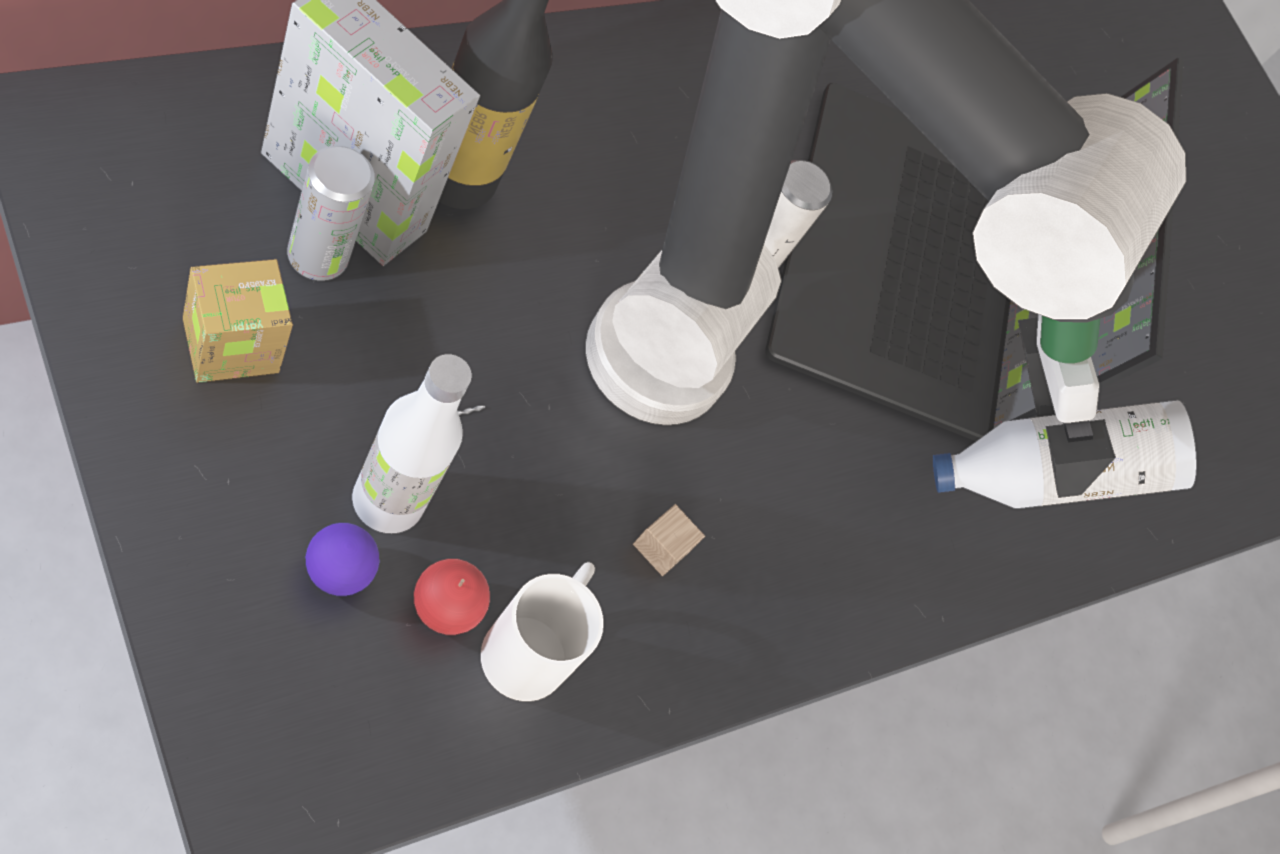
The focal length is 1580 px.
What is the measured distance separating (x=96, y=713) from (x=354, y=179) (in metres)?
0.850

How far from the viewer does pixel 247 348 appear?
1.266 metres

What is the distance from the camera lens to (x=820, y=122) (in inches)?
64.04

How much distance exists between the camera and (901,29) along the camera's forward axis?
995mm

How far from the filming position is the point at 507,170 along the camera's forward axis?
1.487 m

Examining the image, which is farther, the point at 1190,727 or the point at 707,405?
the point at 1190,727

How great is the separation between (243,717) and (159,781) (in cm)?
68.1

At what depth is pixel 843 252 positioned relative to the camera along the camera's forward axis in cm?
156.2

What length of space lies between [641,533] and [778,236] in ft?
1.008

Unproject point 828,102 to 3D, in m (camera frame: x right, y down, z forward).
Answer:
(0.195, -0.336, 1.641)

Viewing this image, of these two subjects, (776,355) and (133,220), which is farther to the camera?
(776,355)

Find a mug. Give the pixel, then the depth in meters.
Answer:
(548,630), 1.299 meters

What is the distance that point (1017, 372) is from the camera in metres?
1.525

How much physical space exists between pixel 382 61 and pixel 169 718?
52.6cm

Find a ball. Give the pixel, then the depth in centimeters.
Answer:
(342, 559), 121.4 centimeters

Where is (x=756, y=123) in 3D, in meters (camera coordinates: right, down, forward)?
(0.083, -0.215, 1.123)

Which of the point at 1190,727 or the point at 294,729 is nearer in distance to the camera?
the point at 294,729

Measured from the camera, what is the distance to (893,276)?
5.146 ft

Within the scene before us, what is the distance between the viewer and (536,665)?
47.04 inches
